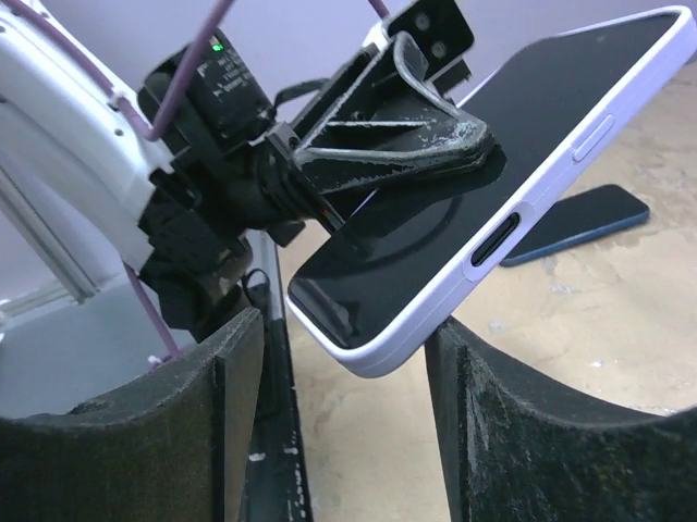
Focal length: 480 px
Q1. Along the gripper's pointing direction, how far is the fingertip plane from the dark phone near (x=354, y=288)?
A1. 0.5 centimeters

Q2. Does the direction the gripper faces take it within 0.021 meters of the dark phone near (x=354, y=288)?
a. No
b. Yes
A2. b

